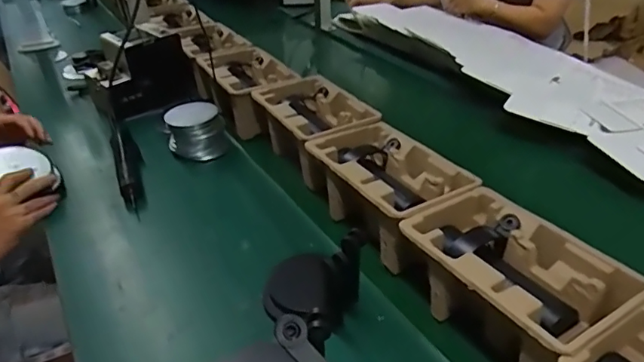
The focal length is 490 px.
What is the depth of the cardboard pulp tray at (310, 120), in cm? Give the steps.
Endpoints: (251, 92), (381, 118)
Physical span ~ 23.9 cm
Span in the image = sqrt((381 - 251)**2 + (118 - 92)**2) = 133 px
Distance from the camera = focal length * physical span / span in the image = 490 * 23.9 / 133 = 88.1 cm
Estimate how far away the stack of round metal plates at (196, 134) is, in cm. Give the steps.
Endpoints: (165, 124), (224, 124)
Physical span ~ 11.1 cm
Span in the image = 224 - 165 = 59 px
Distance from the camera = focal length * physical span / span in the image = 490 * 11.1 / 59 = 92.2 cm
